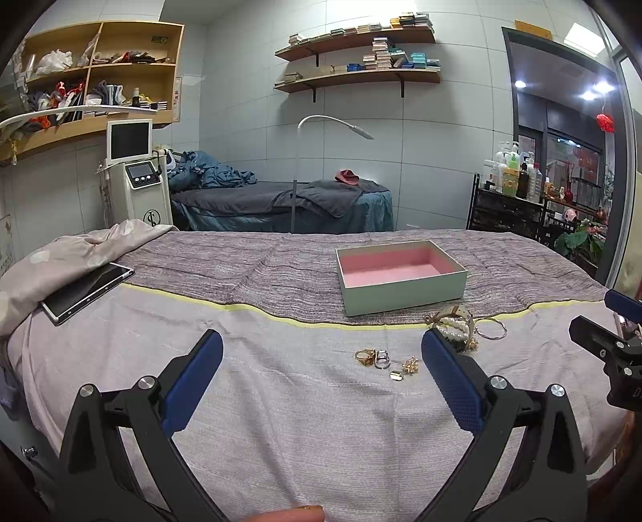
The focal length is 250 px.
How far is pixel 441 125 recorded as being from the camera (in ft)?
4.034

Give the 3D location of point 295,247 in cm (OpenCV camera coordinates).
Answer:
(-5.9, -2.8, 58.9)

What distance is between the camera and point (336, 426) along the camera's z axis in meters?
0.181

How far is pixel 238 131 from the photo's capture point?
2098mm

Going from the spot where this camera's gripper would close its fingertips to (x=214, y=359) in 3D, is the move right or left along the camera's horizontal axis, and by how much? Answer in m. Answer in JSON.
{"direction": "left", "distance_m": 0.047}

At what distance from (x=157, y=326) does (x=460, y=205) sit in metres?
1.593

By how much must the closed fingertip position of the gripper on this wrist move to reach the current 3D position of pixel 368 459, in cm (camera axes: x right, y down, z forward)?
(4.0, 12.7, 1.7)

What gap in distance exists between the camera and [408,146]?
1394 millimetres

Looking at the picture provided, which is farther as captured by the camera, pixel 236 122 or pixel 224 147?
pixel 224 147

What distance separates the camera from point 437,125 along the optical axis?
1.243 m

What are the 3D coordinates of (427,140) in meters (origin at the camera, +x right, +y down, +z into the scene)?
(0.672, -0.743, 1.314)

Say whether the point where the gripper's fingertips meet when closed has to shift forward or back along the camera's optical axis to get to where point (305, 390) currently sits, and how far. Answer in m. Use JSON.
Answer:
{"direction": "forward", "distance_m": 0.090}

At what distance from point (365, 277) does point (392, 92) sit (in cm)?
146.4

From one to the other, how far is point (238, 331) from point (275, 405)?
0.130 meters

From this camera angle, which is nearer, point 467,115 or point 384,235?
point 384,235

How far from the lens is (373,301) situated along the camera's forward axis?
0.344 m

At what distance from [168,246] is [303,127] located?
5.075ft

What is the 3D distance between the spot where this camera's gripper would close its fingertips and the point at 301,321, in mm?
220

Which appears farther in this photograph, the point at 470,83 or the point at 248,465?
the point at 470,83

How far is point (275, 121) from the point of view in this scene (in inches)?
72.93

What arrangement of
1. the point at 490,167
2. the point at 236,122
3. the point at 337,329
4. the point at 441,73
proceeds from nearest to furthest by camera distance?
the point at 337,329 → the point at 490,167 → the point at 441,73 → the point at 236,122

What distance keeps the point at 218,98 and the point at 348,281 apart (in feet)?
8.862

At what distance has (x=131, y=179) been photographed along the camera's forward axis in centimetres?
104.6

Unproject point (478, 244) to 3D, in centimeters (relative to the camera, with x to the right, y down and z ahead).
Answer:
(40.4, -3.7, 53.7)

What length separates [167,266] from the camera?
47.7 centimetres

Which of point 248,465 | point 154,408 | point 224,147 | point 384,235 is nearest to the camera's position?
point 154,408

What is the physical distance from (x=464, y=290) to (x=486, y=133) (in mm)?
1309
